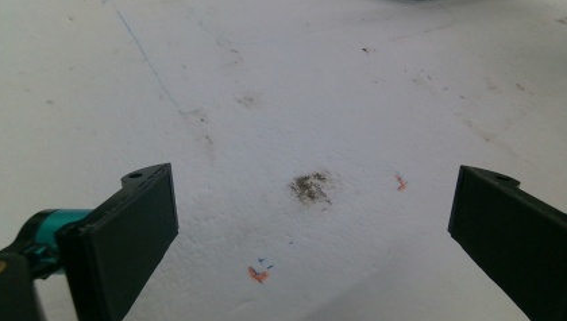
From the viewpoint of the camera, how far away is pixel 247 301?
0.12 metres

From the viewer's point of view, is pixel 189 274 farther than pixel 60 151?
No

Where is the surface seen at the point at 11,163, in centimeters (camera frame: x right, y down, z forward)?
(-12.8, 0.2, 13.6)

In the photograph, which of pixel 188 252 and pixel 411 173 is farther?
pixel 411 173

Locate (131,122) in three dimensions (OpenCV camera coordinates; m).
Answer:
(-0.085, -0.022, 0.163)

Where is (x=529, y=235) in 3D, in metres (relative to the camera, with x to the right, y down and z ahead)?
(0.059, 0.018, 0.070)

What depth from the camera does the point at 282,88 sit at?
8.05 inches

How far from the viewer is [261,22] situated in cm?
25.4

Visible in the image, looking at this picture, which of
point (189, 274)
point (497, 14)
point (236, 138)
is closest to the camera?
point (189, 274)

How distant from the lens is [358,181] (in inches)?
6.55

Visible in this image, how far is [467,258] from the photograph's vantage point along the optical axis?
5.89 inches

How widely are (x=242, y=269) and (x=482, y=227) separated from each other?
0.299 ft

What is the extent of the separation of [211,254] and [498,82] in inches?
11.21

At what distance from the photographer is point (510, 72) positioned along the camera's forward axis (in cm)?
27.7

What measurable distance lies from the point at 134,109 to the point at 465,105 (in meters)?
0.24

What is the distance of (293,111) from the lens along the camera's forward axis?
19.2 centimetres

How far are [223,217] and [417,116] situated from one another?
0.16m

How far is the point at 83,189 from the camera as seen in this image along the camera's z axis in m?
0.14

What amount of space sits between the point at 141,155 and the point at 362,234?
12.1 centimetres

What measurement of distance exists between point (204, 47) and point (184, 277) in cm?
16.5

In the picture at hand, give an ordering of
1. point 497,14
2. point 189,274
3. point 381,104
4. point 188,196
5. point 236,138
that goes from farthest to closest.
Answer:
point 497,14 → point 381,104 → point 236,138 → point 188,196 → point 189,274

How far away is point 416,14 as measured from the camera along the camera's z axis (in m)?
0.32

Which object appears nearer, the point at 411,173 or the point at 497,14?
the point at 411,173
